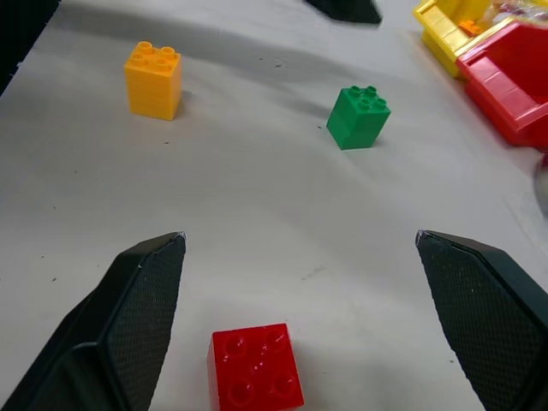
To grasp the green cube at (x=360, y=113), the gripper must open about 41 millimeters.
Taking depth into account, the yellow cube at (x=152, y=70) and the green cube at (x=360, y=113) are 149 millimeters apart.
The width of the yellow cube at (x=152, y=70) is 37 millimeters.
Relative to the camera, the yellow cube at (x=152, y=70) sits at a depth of 219 millimeters.
